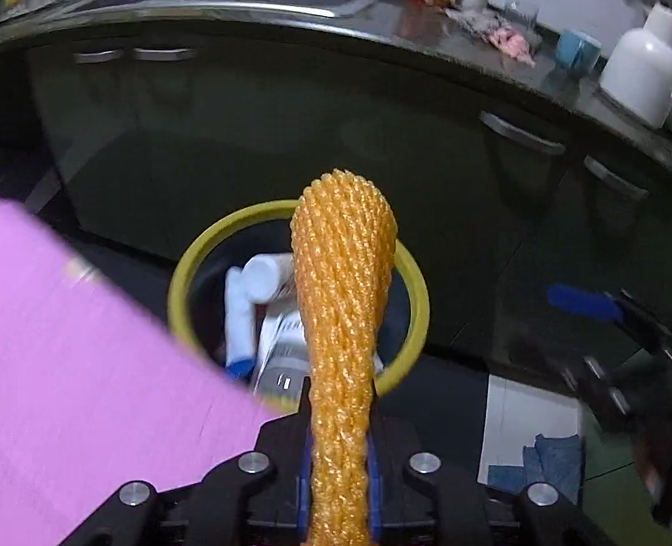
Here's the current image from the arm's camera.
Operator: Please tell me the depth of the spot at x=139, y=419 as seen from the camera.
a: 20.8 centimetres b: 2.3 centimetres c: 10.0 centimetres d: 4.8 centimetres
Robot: a: 20.8 centimetres
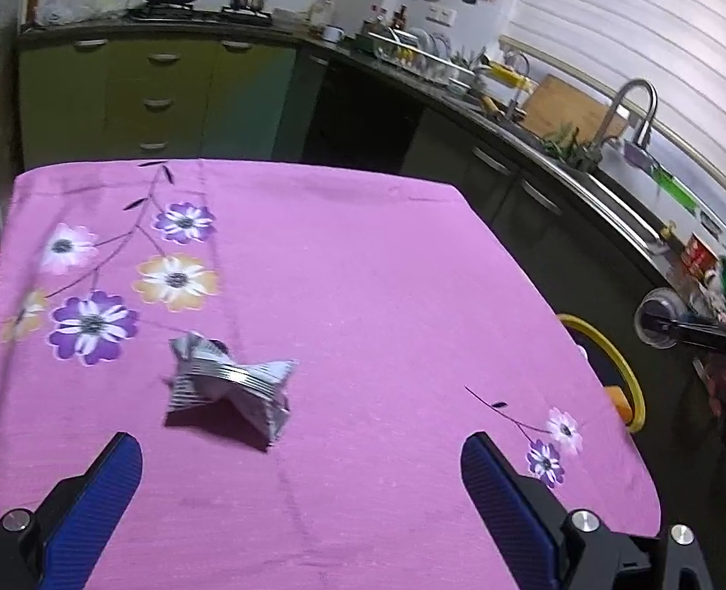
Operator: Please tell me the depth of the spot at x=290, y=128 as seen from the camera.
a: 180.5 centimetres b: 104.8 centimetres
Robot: a: 180.5 centimetres
